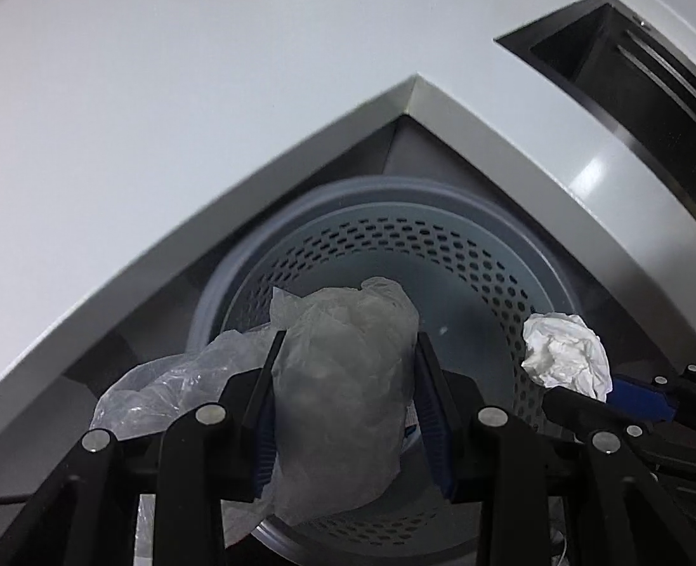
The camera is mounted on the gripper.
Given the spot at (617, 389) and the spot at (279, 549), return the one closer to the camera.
the spot at (617, 389)
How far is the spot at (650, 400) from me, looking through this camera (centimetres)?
roughly 13.4 centimeters
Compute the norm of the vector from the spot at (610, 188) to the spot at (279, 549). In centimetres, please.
roughly 29.4 centimeters
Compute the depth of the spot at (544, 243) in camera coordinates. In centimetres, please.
roughly 25.4 centimeters
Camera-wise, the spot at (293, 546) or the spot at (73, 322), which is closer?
the spot at (73, 322)
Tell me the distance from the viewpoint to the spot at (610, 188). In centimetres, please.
roughly 20.4 centimeters
